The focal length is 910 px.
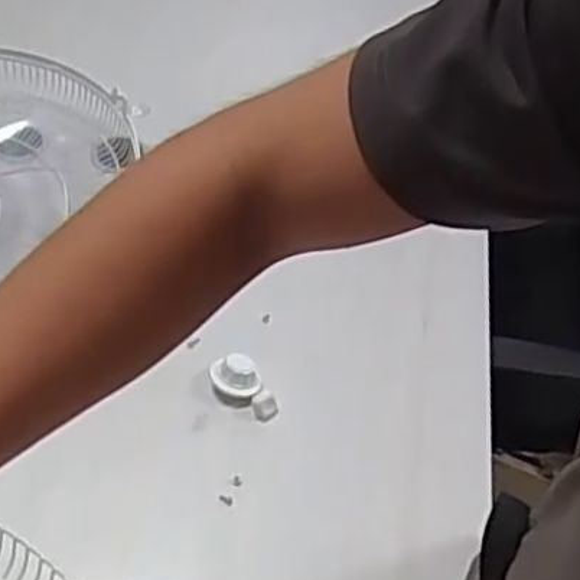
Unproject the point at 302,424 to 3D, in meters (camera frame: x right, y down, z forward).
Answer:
(0.011, 0.127, 0.841)

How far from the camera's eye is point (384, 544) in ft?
2.535

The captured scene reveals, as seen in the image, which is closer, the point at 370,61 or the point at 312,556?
the point at 370,61

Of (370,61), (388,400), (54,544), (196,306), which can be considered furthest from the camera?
(388,400)

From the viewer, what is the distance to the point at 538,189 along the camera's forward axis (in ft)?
1.196

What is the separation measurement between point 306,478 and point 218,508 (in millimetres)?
83

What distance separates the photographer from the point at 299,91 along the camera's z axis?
42.1 centimetres

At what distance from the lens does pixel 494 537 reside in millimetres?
599

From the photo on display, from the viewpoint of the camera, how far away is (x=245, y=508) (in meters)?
0.788

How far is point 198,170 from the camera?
0.399 meters

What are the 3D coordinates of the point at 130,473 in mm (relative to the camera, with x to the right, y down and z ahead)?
(-144, 166, 804)

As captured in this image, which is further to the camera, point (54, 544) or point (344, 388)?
point (344, 388)

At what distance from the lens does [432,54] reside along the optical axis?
35.2cm

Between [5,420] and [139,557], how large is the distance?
1.332 ft

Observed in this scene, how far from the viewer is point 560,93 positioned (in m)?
0.324

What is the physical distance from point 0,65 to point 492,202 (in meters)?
0.911

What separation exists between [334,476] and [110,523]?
20.1cm

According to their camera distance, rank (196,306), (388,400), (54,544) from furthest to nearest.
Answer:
(388,400) → (54,544) → (196,306)

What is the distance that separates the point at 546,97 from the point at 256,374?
55.9cm

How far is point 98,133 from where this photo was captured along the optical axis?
113.7cm

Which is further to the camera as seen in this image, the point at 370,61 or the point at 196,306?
the point at 196,306

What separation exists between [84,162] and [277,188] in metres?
0.706

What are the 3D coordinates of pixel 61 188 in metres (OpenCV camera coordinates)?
(-0.258, -0.114, 1.027)
